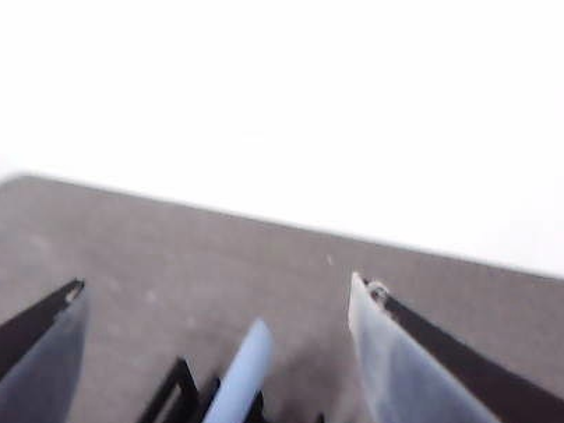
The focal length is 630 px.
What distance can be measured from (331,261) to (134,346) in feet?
0.981

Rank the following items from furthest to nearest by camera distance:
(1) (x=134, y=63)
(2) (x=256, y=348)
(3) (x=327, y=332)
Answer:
(1) (x=134, y=63)
(3) (x=327, y=332)
(2) (x=256, y=348)

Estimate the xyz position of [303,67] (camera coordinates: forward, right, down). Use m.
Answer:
(0.799, 0.028, -0.184)

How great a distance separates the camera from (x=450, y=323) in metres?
0.822

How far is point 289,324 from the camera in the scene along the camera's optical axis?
836 mm

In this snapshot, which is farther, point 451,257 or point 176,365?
point 451,257

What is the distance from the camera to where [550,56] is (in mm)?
684

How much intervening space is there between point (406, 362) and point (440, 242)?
0.824 meters

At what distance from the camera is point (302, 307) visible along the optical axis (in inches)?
33.70

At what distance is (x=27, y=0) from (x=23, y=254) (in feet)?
1.274

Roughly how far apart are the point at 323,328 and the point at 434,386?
73.9 centimetres

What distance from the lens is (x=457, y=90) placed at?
29.48 inches

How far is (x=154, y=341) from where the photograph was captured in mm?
828

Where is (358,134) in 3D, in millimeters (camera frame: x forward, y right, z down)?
(839, 100, -102)

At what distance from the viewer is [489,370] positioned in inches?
3.88

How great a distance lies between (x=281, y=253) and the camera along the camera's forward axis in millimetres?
939
